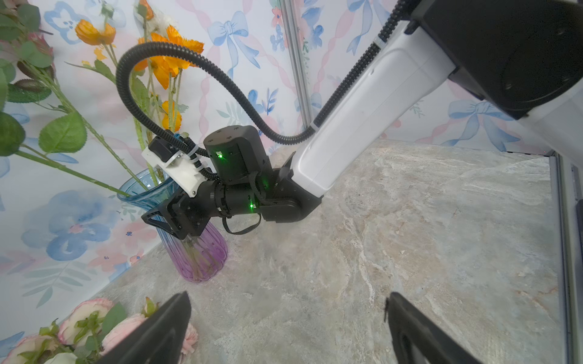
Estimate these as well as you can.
Measured against the claw, the vase lies left.
In image space, the end effector points at the broad leaf located at (x=63, y=134) after moving up.
Looking down the gripper's axis, the fingertips are behind the vase by 25 centimeters.
To line up with the broad leaf located at (x=63, y=134), the gripper must shift left.
Moving straight along its axis, the tool tip reaches the level of the broad leaf located at (x=63, y=134) after 17 centimeters.
